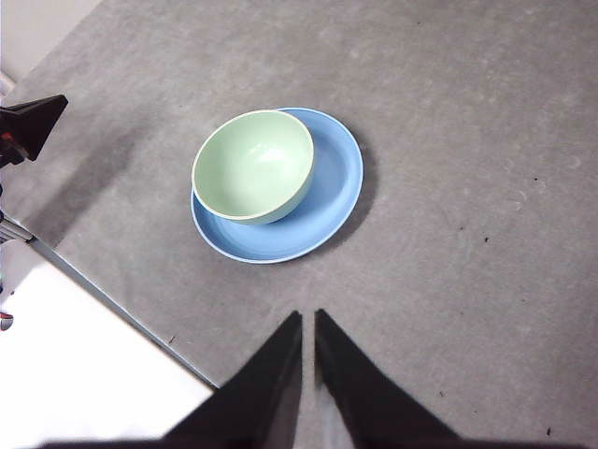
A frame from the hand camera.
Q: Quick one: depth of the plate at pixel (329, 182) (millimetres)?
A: Estimated at 465 millimetres.
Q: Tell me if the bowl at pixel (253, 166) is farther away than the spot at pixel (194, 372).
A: Yes.
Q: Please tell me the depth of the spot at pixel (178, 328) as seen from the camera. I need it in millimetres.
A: Its depth is about 444 millimetres.
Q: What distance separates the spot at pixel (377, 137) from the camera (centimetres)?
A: 48.3 centimetres, roughly.
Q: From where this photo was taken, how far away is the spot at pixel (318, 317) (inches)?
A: 4.6 inches or so.
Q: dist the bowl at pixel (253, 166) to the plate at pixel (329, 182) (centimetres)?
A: They're about 9.3 centimetres apart.
